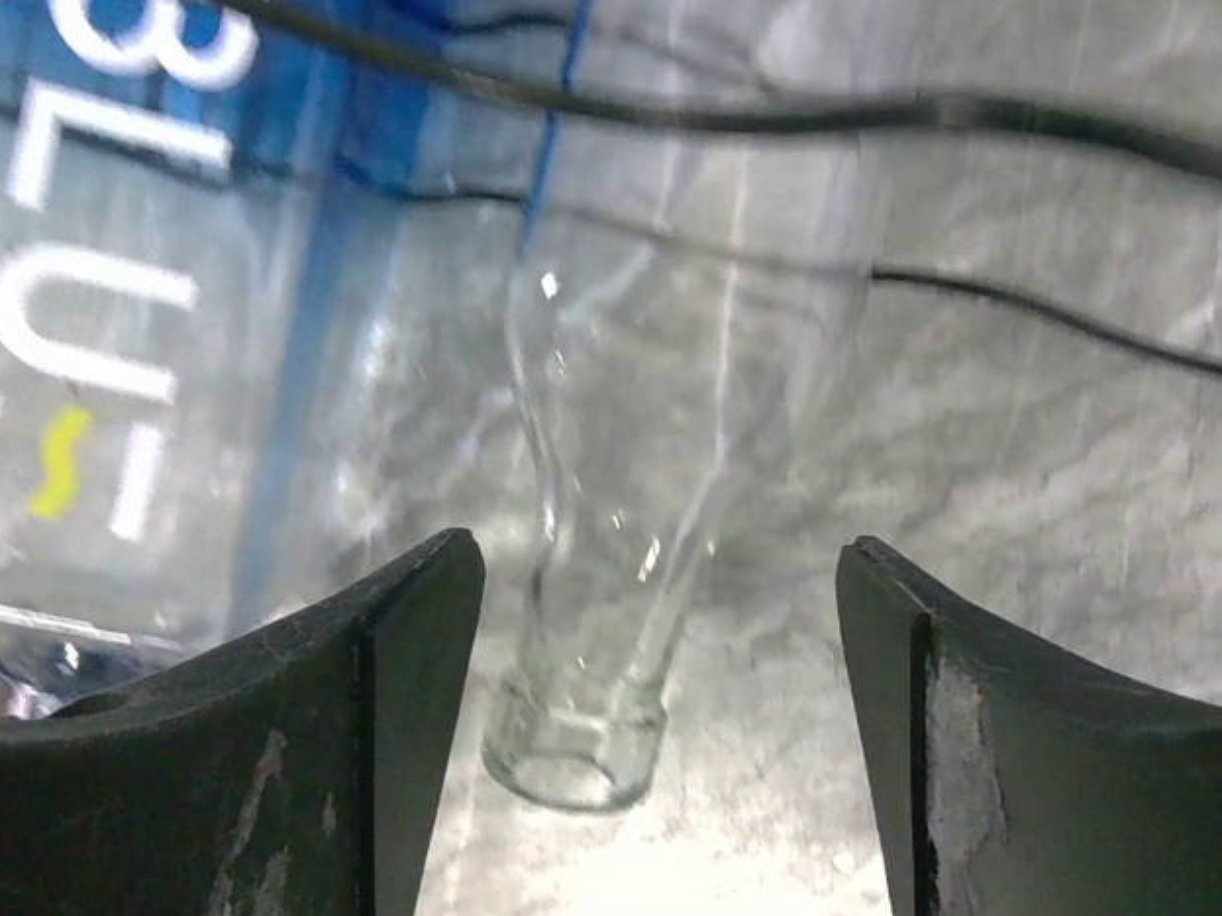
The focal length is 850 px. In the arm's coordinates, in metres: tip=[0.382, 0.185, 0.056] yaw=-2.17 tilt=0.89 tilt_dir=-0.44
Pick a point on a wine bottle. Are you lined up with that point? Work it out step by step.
Wine bottle: at (81, 316)
Where the gripper would land, going straight down: (707, 532)
Offset right in the image ≈ -0.084 m
Offset up in the image ≈ 0.040 m
Image right, in the arm's axes = (cos(yaw), sin(yaw)) = (cos(-2.17), sin(-2.17)) = (-0.564, -0.826)
Image up, in the arm's axes = (-sin(yaw), cos(yaw)) = (0.826, -0.564)
Move = offset right × image right + offset up × image up = -0.084 × (-0.564, -0.826) + 0.040 × (0.826, -0.564) = (0.080, 0.047) m
Goal = tip + move = (0.382, 0.185) + (0.080, 0.047) = (0.462, 0.232) m
Distance to move = √(0.080² + 0.047²) = 0.093 m
Lined up (within 0.02 m)? 0.093 ≥ 0.02, so no
